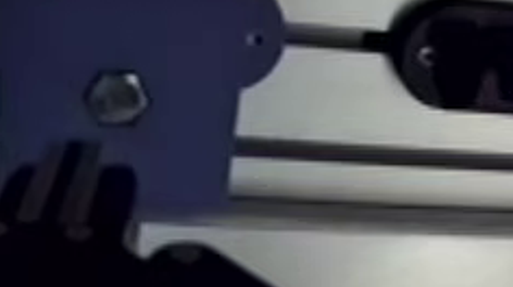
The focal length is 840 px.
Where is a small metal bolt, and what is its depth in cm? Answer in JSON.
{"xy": [118, 98], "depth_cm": 25.0}
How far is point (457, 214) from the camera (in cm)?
36.0
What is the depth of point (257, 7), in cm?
30.5
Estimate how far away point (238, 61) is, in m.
0.249
